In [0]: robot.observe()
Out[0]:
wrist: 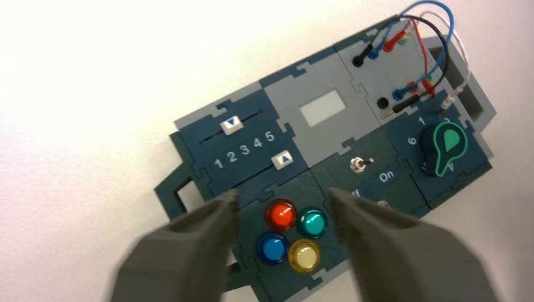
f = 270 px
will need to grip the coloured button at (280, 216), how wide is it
~32 millimeters

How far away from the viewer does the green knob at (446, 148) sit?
~292 millimeters

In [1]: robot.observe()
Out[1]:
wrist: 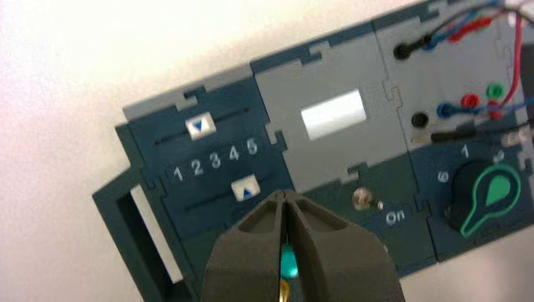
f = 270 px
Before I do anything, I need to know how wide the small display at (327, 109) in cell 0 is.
~26 millimeters

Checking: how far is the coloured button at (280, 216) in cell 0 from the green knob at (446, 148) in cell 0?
~194 millimeters

